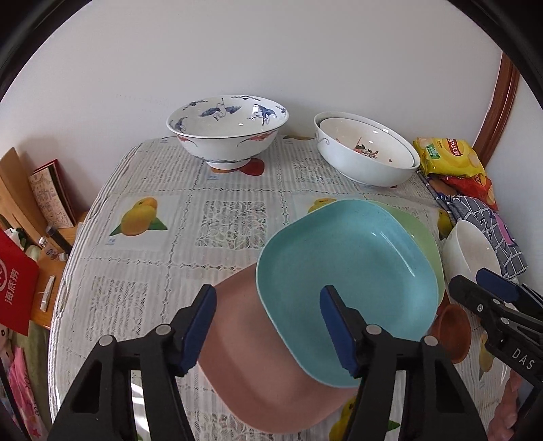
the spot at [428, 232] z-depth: 22.1 cm
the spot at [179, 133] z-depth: 21.7 cm
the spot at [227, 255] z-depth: 21.5 cm
